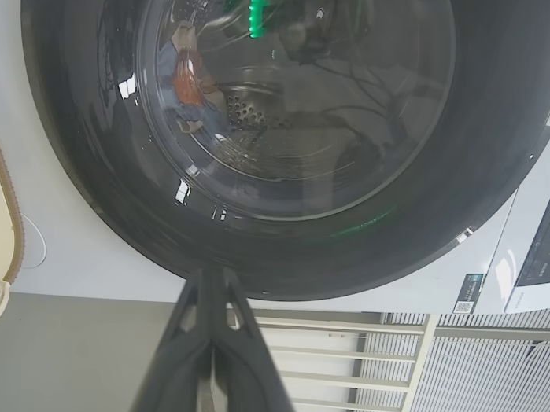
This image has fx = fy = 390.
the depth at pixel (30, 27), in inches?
13
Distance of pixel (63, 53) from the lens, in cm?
33
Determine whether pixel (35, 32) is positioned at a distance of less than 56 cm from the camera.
Yes
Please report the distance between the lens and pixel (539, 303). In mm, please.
508
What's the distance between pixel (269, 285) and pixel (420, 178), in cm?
19
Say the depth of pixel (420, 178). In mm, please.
398
